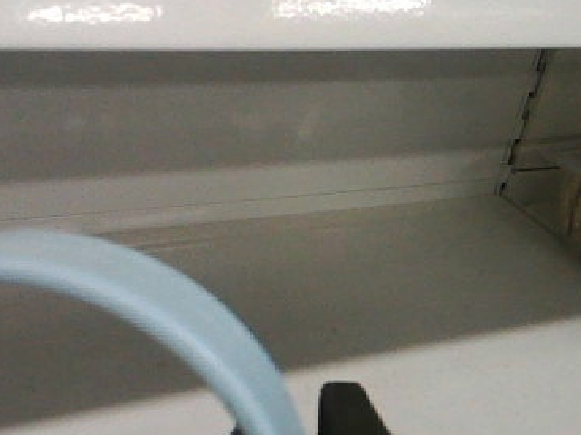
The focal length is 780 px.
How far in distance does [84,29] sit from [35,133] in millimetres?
405

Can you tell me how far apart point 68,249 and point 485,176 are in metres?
0.704

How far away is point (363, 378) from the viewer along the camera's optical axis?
512 mm

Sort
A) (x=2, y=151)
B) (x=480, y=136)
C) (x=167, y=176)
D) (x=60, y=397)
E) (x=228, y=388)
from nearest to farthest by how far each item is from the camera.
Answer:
(x=228, y=388) < (x=60, y=397) < (x=2, y=151) < (x=167, y=176) < (x=480, y=136)

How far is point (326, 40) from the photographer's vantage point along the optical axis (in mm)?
235

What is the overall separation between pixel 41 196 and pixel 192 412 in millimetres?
244

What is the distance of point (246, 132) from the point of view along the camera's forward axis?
65.4cm

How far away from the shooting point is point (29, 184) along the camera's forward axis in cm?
60.8

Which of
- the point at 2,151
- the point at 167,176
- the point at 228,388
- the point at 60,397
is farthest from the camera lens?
the point at 167,176

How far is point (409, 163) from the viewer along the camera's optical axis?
739 millimetres

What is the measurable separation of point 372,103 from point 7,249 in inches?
23.48

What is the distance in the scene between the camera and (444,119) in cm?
72.7

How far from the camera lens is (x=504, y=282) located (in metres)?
0.639

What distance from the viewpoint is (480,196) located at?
0.768 meters

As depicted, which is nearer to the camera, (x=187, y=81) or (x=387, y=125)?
(x=187, y=81)

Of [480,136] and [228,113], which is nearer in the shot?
[228,113]

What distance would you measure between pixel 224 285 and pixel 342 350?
107mm

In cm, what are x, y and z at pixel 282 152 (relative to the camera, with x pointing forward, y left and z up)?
(68.0, 0.7, 5.7)

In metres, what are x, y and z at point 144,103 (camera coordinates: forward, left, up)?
(0.606, 0.112, 0.088)

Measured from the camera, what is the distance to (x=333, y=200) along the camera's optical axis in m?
0.716

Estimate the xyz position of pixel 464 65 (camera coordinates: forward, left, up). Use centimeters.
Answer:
(69.9, -15.5, 13.6)

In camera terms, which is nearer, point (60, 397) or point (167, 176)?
point (60, 397)

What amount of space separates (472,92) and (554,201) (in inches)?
5.83
